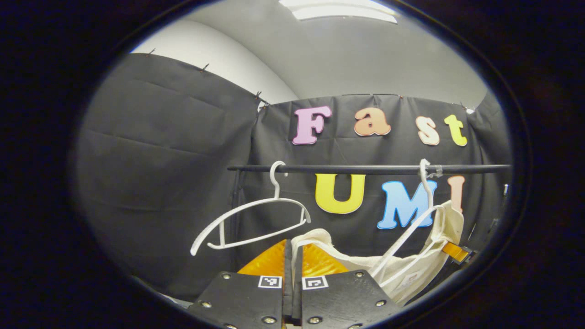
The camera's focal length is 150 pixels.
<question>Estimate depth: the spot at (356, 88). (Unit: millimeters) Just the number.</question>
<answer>2252</answer>
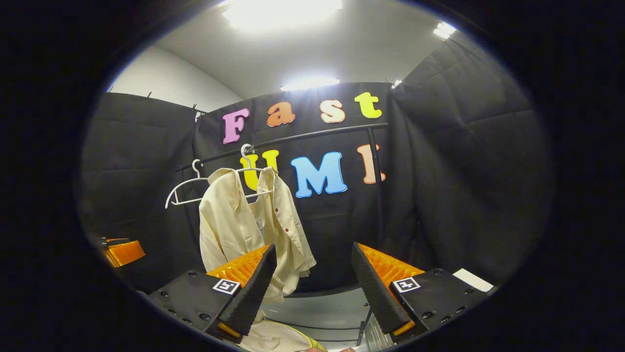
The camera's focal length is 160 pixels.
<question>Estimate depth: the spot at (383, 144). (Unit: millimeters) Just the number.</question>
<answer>1023</answer>
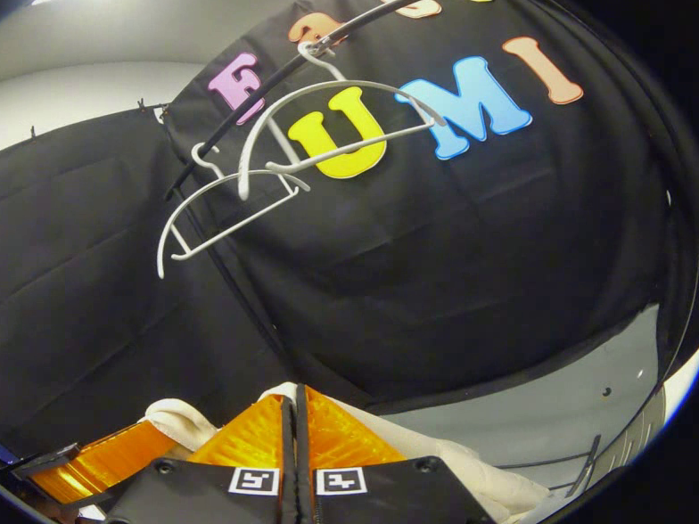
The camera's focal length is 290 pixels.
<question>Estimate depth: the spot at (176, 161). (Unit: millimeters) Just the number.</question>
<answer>1023</answer>
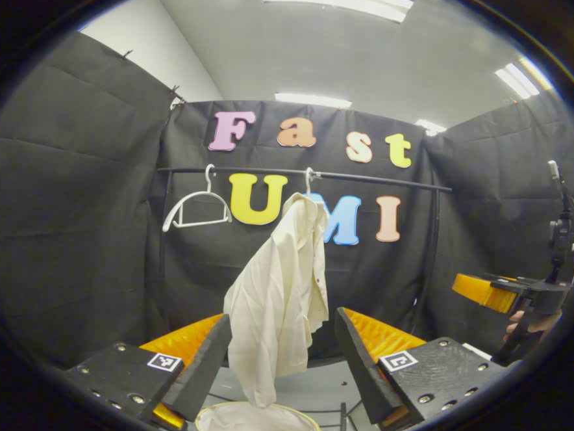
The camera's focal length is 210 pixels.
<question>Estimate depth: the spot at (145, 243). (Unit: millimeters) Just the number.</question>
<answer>1111</answer>
